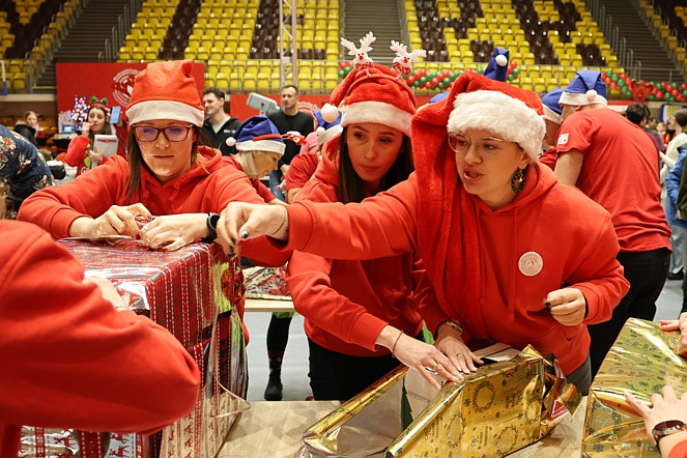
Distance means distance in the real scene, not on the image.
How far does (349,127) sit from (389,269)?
43 centimetres

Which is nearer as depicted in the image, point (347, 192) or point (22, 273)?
point (22, 273)

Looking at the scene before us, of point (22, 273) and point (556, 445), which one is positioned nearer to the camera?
point (22, 273)

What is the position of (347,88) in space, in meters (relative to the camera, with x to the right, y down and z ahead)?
(0.01, -0.43, 2.23)

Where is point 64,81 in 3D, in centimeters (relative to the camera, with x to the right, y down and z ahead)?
(-545, -290, 1490)

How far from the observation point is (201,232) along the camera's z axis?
5.21 feet

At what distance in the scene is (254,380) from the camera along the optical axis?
14.0 ft

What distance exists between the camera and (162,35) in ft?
55.9

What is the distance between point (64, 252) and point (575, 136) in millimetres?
2973

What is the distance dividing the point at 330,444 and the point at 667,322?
2.71ft

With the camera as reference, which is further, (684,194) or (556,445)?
(684,194)

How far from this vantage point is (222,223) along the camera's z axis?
1.54m

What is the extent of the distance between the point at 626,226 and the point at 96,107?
17.5ft

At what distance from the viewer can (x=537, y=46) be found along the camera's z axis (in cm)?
1676

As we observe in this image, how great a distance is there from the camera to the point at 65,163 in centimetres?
766

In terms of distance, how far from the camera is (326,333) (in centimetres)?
216

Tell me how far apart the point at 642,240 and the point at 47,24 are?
16.9m

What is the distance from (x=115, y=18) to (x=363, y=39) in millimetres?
17082

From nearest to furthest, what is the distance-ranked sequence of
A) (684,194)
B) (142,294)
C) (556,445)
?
(142,294) < (556,445) < (684,194)

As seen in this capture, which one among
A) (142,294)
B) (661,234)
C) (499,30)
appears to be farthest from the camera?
(499,30)

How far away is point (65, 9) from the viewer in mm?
17953

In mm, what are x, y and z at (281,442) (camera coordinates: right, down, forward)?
(-154, 535, 1836)

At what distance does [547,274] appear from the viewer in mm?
1781
